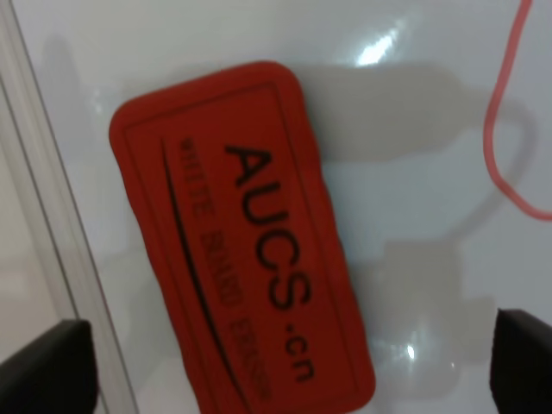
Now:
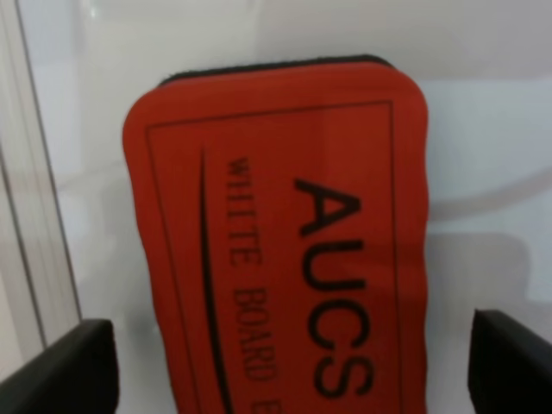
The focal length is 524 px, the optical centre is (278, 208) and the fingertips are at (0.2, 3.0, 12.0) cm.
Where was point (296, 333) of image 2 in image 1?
[249, 261]
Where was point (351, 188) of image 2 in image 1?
[262, 146]
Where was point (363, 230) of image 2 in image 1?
[277, 175]
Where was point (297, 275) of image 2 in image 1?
[240, 216]
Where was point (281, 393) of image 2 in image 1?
[248, 312]
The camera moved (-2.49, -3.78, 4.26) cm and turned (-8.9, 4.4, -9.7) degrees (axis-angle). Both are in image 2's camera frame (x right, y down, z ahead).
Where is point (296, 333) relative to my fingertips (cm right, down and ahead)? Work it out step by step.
Same point in image 1: (249, 261)
Lens distortion: small
Without the rotation = (249, 261) rotated by (8.9, -4.4, 9.7) degrees = (207, 171)
Parallax in y = 171 − 333 = -162 px
Pixels from centre = 171 − 208 = -37 px
Depth = (focal length × move down − pixels from centre × move ahead) / parallax = (524 × (-3.78) − (-37) × 4.26) / (-162) = (-1980.72 − (-157.62)) / (-162) = -1823.1 / (-162) = 11.3 cm
Right of the camera = (x − centre x) × depth / focal length = (296 − 278) × 11.3 / 524 = 0.4 cm
Down from the camera = (y − centre y) × depth / focal length = (333 − 208) × 11.3 / 524 = 2.7 cm
Offset = (right, down, depth) − fingertips = (0.4, 2.7, 11.3) − (0.2, 3.0, 12.0) = (0.2, -0.3, -0.7) cm
Would closing now pinch that exact spot? yes
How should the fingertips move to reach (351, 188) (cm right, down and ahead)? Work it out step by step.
Same point in image 1: (262, 146)
Lens distortion: small
Without the rotation = (262, 146) rotated by (8.9, -4.4, 9.7) degrees = (239, 56)
Parallax in y = 56 − 188 = -132 px
Pixels from centre = 56 − 208 = -152 px
Depth = (focal length × move down − pixels from centre × move ahead) / parallax = (524 × (-3.78) − (-152) × 4.26) / (-132) = (-1980.72 − (-647.52)) / (-132) = -1333.2 / (-132) = 10.1 cm
Right of the camera = (x − centre x) × depth / focal length = (351 − 278) × 10.1 / 524 = 1.4 cm
Down from the camera = (y − centre y) × depth / focal length = (188 − 208) × 10.1 / 524 = -0.4 cm
Offset = (right, down, depth) − fingertips = (1.4, -0.4, 10.1) − (0.2, 3.0, 12.0) = (1.2, -3.4, -1.9) cm
Would closing now pinch that exact spot? no
